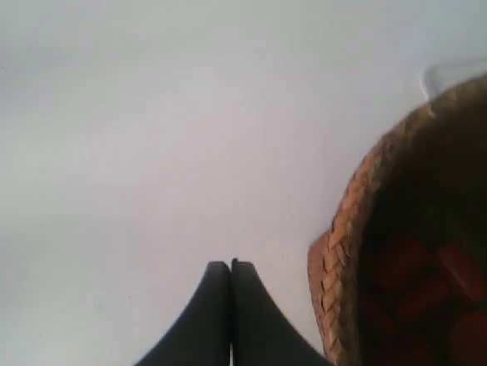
Please say distance from gripper finger tip until the basket at x=418, y=200.
Answer: 33.2cm
